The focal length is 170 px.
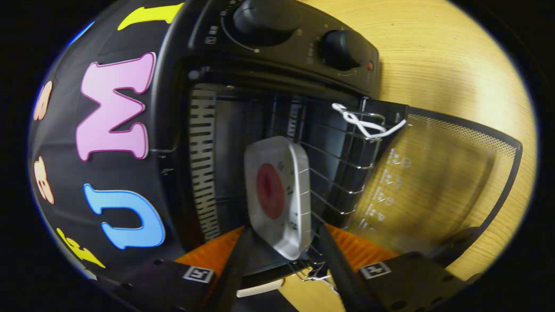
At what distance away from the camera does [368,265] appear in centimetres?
6.1

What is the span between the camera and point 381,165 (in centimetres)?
16.6

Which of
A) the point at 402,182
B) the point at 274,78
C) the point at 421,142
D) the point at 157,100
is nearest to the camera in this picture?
the point at 157,100

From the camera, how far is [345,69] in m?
0.106

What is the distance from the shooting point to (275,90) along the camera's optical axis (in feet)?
0.334

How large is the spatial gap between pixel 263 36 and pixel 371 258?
0.152 metres

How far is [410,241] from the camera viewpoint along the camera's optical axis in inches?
4.96

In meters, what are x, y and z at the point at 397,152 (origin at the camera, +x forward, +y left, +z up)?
(0.149, -0.122, 0.005)

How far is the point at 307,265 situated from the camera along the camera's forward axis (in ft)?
0.622

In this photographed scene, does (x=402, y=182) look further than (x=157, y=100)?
Yes

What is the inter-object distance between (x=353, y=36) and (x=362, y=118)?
7.5cm

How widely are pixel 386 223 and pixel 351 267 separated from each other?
0.125 m

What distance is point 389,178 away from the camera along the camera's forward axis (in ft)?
0.519

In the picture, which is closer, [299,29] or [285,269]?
[299,29]

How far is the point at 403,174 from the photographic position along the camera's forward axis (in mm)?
143

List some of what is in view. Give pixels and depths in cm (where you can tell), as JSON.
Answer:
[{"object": "tray", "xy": [279, 197]}, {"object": "wire rack", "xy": [337, 172]}, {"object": "toaster oven", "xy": [281, 65], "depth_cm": 8.7}, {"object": "glass door", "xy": [436, 188]}]

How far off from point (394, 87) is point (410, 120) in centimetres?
4.6

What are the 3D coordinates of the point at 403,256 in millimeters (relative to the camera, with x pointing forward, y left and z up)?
(59, -66, -62)
